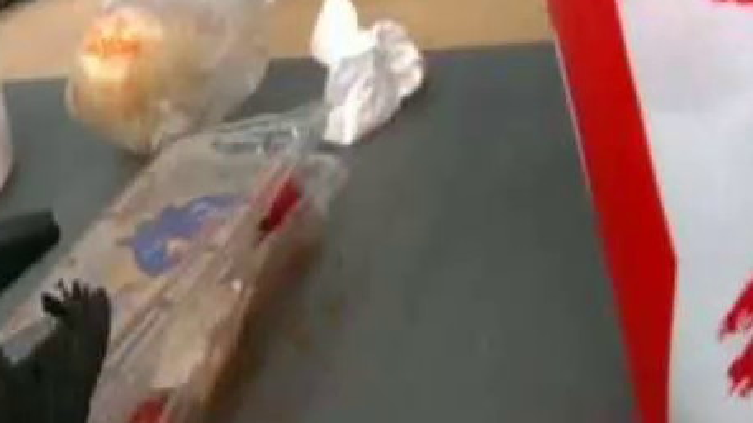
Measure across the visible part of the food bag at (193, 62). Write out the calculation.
Actual span ≈ 11.9 cm
Opposite edges: (72, 65), (267, 61)
Apparent span = √((267 − 72)² + (65 − 61)²) = 195 px
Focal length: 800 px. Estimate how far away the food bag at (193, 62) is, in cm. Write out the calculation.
Distance = focal length × actual span ÷ apparent span = 800 × 11.9 ÷ 195 = 48.8 cm
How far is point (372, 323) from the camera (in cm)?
35.0
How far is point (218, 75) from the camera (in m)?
0.50
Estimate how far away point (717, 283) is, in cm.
17.1
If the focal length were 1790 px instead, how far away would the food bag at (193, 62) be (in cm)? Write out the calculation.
Distance = focal length × actual span ÷ apparent span = 1790 × 11.9 ÷ 195 = 109.2 cm
